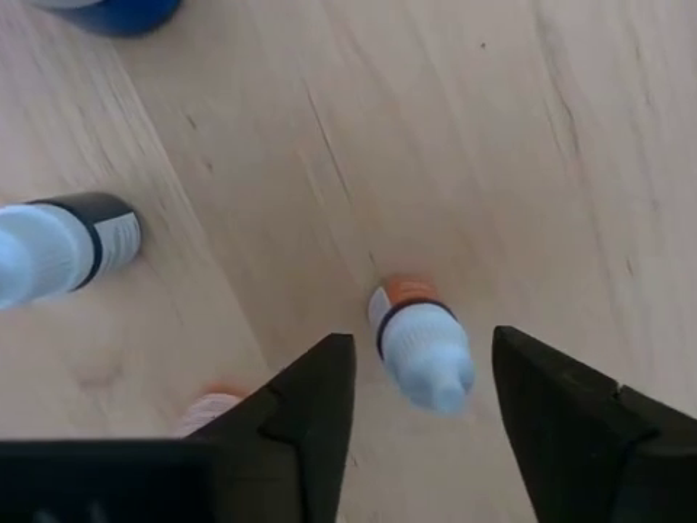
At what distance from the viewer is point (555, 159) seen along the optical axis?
124mm

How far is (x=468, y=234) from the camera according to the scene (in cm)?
12.7

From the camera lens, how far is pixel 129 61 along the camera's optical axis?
0.114m

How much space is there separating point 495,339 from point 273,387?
0.170 feet

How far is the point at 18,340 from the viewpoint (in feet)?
0.414

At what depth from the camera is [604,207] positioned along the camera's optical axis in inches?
5.03

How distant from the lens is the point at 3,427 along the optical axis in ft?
0.428

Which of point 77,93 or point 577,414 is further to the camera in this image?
point 77,93

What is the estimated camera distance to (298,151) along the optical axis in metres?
0.120

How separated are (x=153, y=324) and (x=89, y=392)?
1.03 inches

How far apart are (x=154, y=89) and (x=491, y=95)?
84mm

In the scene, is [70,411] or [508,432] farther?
[70,411]

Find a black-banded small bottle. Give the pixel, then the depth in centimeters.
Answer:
(38,254), 8.1 centimeters

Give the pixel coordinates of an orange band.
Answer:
(420, 345)

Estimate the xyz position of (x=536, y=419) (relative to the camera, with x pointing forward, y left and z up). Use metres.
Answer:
(0.081, -0.033, -0.028)

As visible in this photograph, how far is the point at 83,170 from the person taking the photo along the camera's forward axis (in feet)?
0.389

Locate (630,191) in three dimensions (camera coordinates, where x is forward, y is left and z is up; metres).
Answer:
(0.128, -0.080, 0.020)

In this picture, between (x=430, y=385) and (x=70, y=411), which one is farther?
(x=70, y=411)
